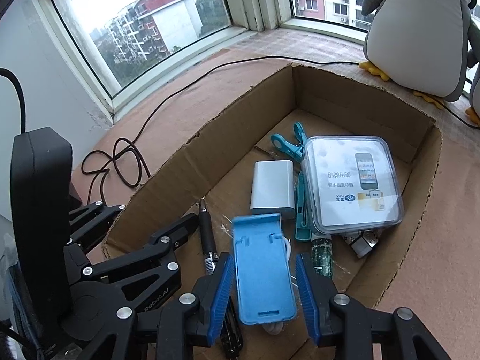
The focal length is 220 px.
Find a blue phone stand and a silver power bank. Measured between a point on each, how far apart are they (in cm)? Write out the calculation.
Blue phone stand: pixel (263, 274), depth: about 13.7 cm
Silver power bank: pixel (273, 188), depth: about 17.2 cm
Gap in the image plane: about 6.0 cm
Depth gap = 17.2 - 13.7 = 3.5 cm
Distance = sqrt(gap in the image plane^2 + depth gap^2) = sqrt(6.0^2 + 3.5^2) = 6.9 cm
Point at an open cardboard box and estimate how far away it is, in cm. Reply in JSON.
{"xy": [424, 184], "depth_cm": 12.3}
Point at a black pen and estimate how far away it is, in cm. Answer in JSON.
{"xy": [205, 229], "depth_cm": 17.6}
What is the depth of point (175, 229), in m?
0.160
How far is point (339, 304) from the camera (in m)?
0.071
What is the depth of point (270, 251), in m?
0.147
